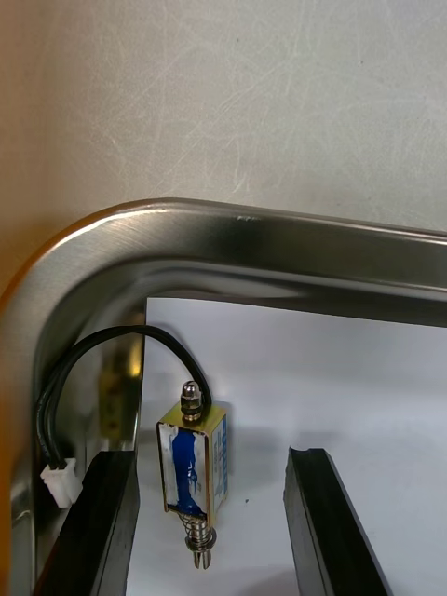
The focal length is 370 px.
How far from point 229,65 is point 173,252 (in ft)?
0.17

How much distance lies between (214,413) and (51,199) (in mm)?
73

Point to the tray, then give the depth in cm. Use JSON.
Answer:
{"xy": [242, 233], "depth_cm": 6.8}

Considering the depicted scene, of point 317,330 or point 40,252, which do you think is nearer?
point 40,252

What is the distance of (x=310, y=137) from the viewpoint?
94mm

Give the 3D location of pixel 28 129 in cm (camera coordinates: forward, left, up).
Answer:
(9.1, 4.7, 4.0)

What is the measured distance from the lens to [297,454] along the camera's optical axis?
0.308ft

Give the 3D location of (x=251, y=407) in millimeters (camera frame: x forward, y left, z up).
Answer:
(109, -11, -35)

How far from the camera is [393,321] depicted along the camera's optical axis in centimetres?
10.3

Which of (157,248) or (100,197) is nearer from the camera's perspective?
(157,248)

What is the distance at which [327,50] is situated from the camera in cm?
8.9

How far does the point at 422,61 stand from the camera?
9.0cm

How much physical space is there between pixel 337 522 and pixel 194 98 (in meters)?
0.10

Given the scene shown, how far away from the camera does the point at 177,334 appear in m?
0.10

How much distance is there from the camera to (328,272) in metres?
0.07

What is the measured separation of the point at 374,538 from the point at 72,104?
6.33 inches

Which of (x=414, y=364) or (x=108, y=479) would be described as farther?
(x=414, y=364)

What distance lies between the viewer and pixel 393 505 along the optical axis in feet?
0.39
